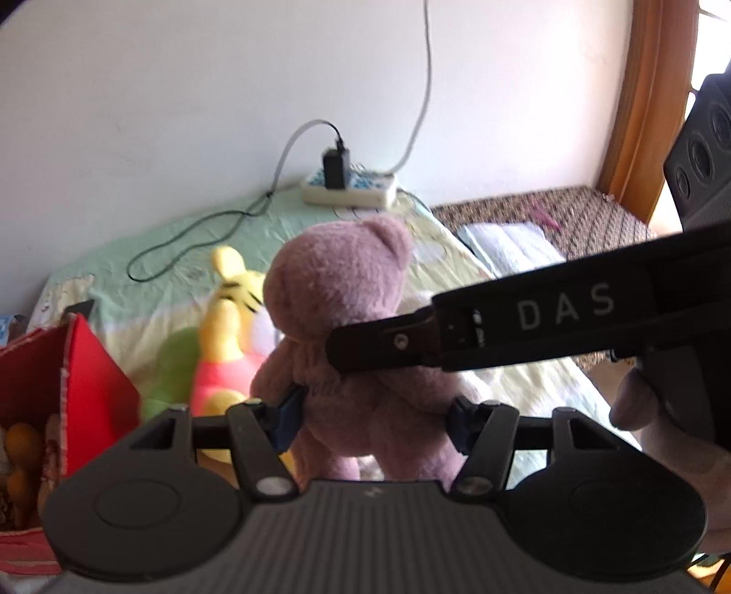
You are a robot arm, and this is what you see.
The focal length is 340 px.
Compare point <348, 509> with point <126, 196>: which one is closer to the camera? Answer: Point <348, 509> is nearer.
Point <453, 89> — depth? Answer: It's about 70.1 cm away.
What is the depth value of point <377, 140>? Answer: It's about 69.7 cm away.
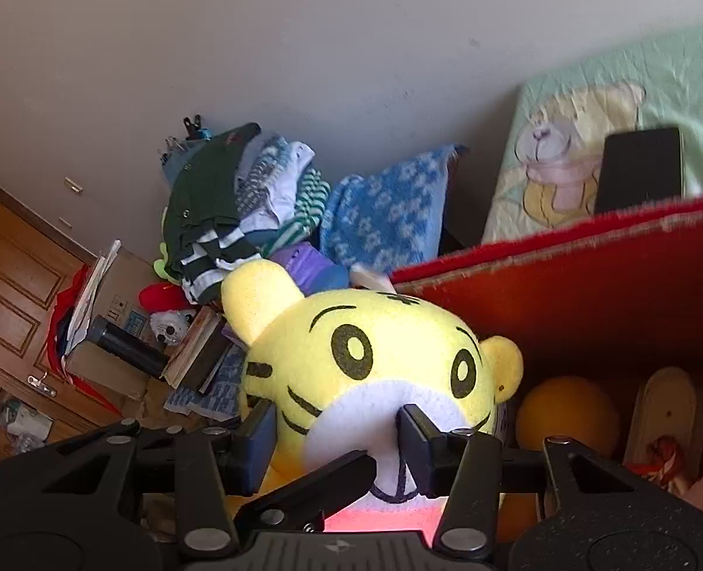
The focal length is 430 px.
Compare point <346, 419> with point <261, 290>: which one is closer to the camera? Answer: Point <346, 419> is nearer.
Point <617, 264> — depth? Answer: It's about 14.6 cm away.
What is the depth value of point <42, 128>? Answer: It's about 106.6 cm away.
